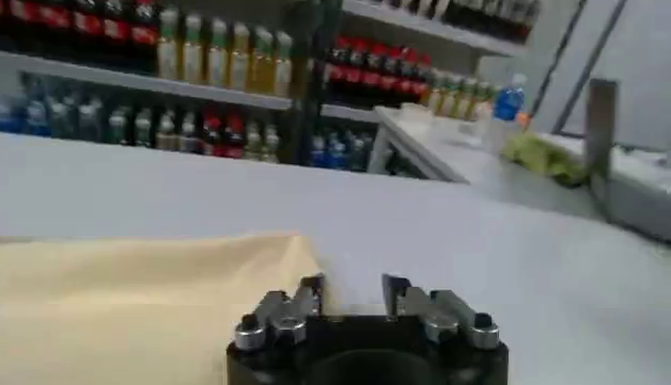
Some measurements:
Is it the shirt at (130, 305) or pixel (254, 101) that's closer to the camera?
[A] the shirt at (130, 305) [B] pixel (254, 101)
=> [A] the shirt at (130, 305)
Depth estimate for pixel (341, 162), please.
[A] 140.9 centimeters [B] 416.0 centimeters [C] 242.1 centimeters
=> [A] 140.9 centimeters
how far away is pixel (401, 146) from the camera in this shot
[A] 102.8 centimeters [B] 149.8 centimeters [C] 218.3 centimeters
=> [A] 102.8 centimeters
